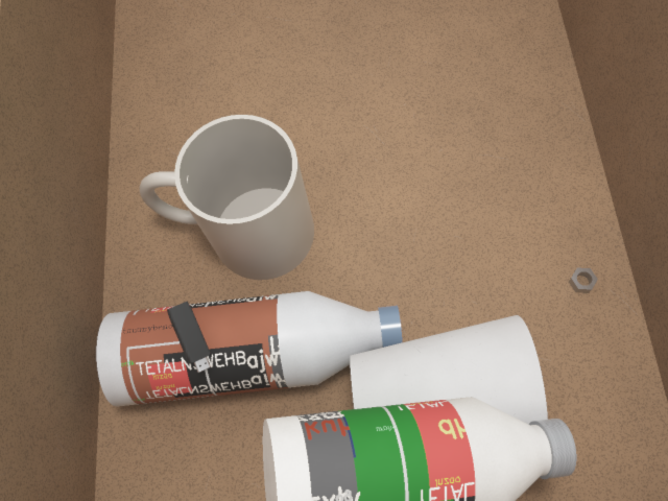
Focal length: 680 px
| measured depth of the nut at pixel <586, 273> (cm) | 48.1 |
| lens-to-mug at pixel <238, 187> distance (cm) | 51.6 |
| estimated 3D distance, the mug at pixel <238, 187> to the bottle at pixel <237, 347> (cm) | 14.3 |
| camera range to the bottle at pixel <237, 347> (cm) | 42.3 |
